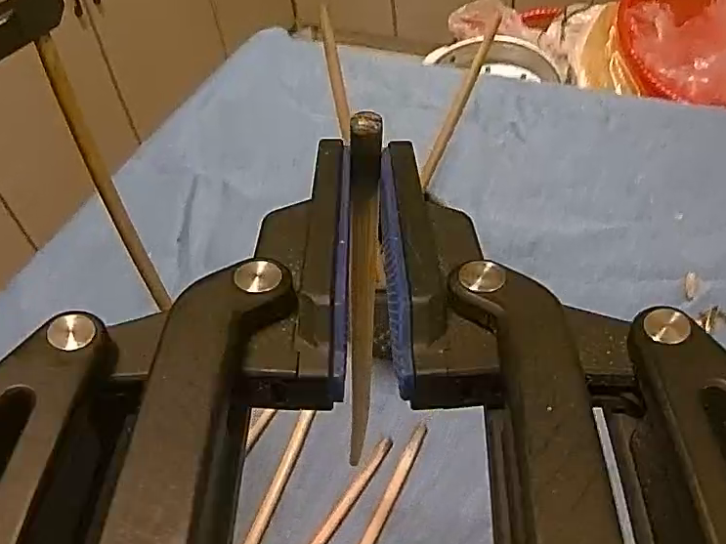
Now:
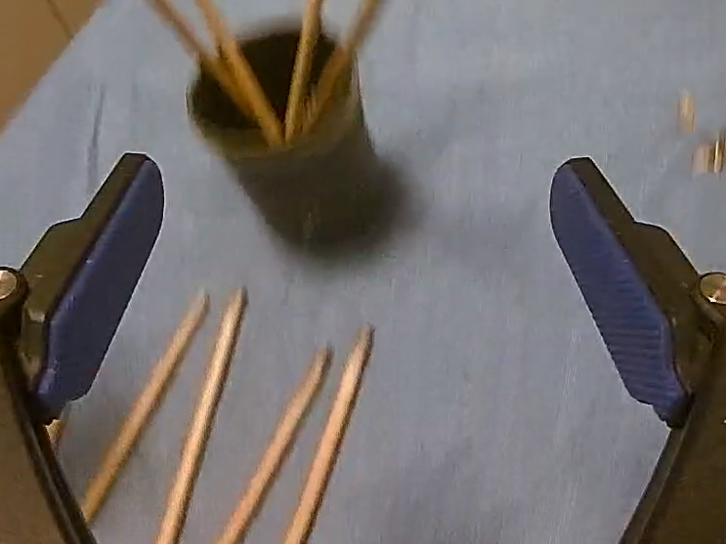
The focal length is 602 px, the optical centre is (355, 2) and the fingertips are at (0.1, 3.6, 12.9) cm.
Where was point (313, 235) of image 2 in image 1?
[383, 346]
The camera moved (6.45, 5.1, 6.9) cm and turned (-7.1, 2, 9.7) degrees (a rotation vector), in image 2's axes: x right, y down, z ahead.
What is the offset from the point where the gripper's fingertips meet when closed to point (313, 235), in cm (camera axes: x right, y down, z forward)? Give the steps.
Match in image 1: (383, 346)
Lens distortion: too large to triangulate
Depth by eye ~ 29.7 cm
Right of the camera ~ -2.2 cm
Down from the camera ~ 12.2 cm
From the fingertips = (right, down, depth) - fingertips = (-2.2, 12.2, 29.7) - (0.1, 3.6, 12.9) = (-2.3, 8.6, 16.8) cm
Is that point where the fingertips would close? no
